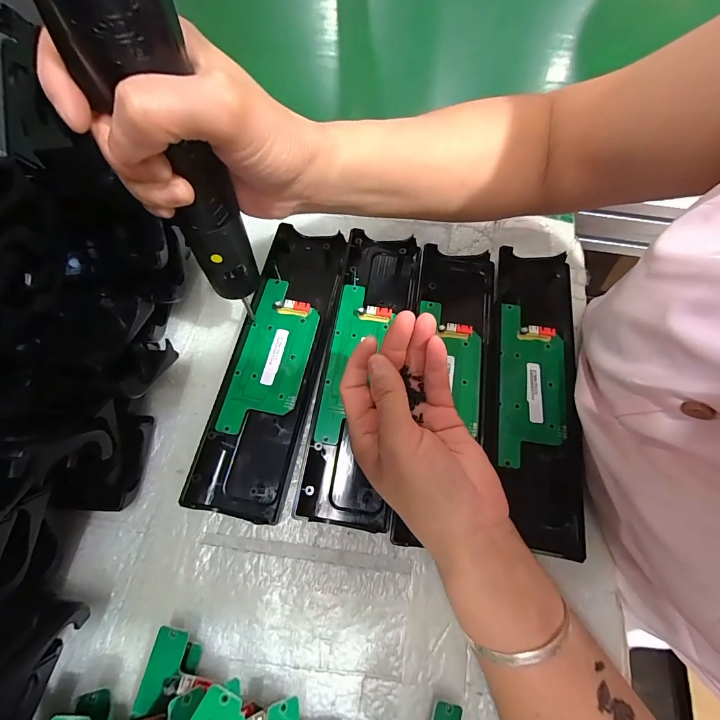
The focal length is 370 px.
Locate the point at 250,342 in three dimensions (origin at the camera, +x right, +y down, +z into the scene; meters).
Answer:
(-0.092, -0.014, 0.306)

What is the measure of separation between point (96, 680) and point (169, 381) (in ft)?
0.65

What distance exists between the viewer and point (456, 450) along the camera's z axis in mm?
212

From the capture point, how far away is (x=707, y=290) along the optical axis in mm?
145

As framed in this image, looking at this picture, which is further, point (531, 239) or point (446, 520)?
point (531, 239)

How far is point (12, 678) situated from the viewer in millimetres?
180

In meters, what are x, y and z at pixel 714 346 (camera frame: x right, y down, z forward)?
(0.138, -0.005, 0.142)

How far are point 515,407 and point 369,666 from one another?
8.07 inches

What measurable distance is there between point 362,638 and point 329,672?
28 mm

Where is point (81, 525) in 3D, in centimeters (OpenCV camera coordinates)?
(-20.1, 12.0, 26.4)

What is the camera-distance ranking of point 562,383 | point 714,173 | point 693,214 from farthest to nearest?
point 562,383 → point 714,173 → point 693,214

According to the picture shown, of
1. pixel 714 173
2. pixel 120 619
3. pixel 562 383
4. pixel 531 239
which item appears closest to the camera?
pixel 714 173

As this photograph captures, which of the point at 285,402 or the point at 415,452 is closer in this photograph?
the point at 415,452

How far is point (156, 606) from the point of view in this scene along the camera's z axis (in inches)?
9.67

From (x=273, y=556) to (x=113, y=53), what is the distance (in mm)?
280

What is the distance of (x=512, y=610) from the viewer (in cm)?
17.7

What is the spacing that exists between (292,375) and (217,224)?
13.2 centimetres

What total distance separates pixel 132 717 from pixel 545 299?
0.41 meters

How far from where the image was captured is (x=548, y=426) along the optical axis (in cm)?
28.3

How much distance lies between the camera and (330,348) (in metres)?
0.30

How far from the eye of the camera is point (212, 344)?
316mm

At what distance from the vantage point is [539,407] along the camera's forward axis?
28.8cm

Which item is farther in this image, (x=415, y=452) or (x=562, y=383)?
(x=562, y=383)
